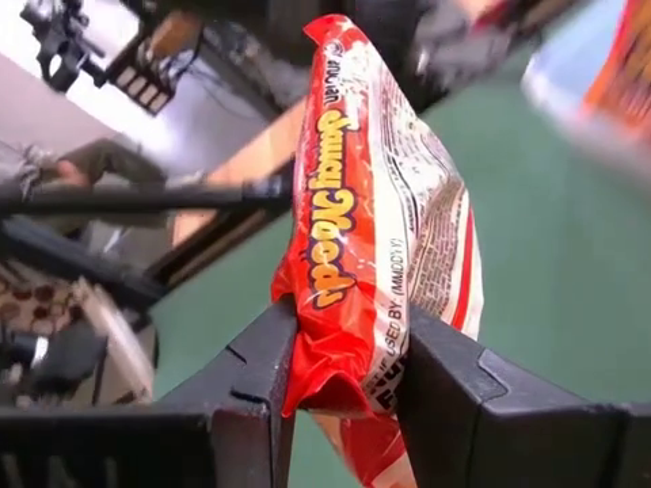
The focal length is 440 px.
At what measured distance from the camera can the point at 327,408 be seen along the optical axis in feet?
0.274

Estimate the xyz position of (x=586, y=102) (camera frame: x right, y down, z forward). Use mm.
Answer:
(148, -80, 252)

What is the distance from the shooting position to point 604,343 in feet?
0.776

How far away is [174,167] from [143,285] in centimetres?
195.9

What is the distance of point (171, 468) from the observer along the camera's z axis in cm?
3.5

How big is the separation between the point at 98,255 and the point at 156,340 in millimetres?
113

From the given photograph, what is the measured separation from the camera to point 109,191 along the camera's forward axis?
403 mm

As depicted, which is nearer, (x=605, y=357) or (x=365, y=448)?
(x=365, y=448)

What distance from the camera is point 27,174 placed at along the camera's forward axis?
193.2 cm

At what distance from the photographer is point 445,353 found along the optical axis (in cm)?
7.3

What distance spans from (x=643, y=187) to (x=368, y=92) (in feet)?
0.746

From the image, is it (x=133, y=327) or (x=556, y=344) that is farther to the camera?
(x=133, y=327)

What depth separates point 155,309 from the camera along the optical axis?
515 mm

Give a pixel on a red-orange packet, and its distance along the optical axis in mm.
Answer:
(373, 218), 95 mm

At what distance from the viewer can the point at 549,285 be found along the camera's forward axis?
0.268m

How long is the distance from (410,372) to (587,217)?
24.2 cm

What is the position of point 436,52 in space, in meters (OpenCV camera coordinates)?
(0.091, -0.159, 0.365)

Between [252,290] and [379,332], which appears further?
[252,290]
